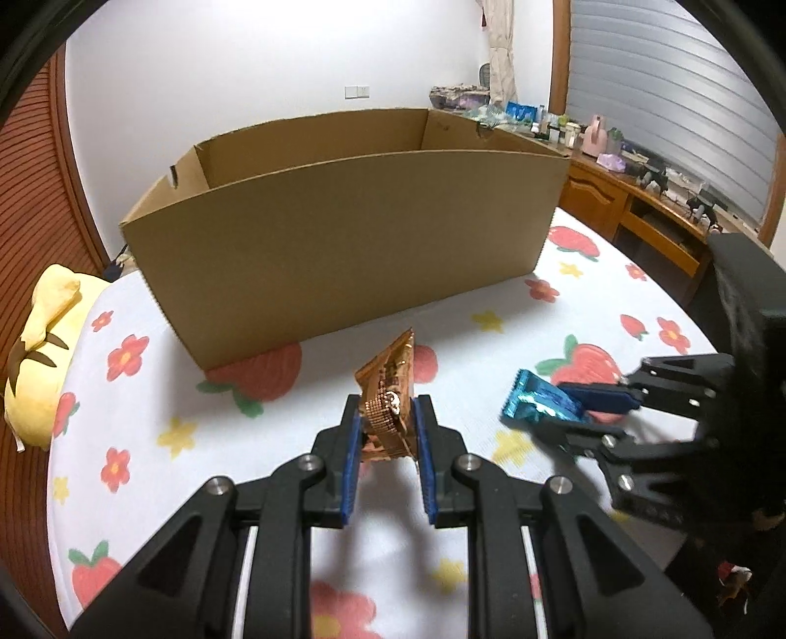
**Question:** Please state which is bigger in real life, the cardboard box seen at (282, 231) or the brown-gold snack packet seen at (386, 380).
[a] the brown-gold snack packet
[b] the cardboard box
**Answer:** b

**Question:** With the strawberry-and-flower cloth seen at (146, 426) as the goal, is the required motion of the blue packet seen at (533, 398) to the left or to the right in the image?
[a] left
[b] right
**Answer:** a

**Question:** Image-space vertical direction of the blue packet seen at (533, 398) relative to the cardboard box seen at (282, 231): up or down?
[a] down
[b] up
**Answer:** a

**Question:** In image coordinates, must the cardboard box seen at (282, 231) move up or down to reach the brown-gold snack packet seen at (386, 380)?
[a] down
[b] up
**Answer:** a

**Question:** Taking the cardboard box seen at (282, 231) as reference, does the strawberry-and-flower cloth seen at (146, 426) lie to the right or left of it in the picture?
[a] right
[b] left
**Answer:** b

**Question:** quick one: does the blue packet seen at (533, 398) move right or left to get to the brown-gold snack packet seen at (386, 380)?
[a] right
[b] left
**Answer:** b

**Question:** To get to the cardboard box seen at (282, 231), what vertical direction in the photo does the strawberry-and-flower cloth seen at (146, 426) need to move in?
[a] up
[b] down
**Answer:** a

